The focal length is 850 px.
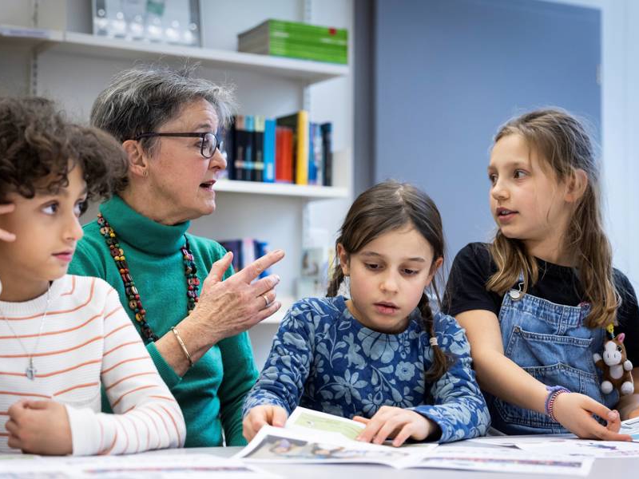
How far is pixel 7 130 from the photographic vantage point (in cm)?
116

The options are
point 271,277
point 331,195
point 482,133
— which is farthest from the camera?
point 482,133

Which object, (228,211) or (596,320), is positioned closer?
(596,320)

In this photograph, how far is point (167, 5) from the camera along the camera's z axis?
3.28 m

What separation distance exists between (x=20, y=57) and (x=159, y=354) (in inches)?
80.8

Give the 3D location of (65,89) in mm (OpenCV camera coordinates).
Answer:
(-988, -582, 3275)

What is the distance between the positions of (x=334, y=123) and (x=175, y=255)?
215cm

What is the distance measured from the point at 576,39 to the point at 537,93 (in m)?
0.39

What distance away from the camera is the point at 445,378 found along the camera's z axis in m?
1.54

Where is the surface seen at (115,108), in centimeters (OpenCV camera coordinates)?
(-45, -29, 186)

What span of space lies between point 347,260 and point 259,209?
2.06m

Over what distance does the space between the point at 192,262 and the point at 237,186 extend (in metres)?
1.46

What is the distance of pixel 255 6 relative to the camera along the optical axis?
12.2ft

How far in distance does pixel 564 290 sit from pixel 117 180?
0.96 m

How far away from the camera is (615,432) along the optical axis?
146 centimetres

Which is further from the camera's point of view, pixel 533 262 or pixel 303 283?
pixel 303 283

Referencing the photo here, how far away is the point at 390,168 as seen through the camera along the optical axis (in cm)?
387

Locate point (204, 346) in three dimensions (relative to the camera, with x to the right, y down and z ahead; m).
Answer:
(-0.22, 0.20, 1.60)

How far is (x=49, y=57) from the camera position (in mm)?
3255

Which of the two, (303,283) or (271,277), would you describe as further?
(303,283)

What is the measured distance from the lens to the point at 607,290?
182cm

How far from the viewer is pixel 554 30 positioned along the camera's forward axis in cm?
436

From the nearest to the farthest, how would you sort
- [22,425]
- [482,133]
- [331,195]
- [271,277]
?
[22,425]
[271,277]
[331,195]
[482,133]
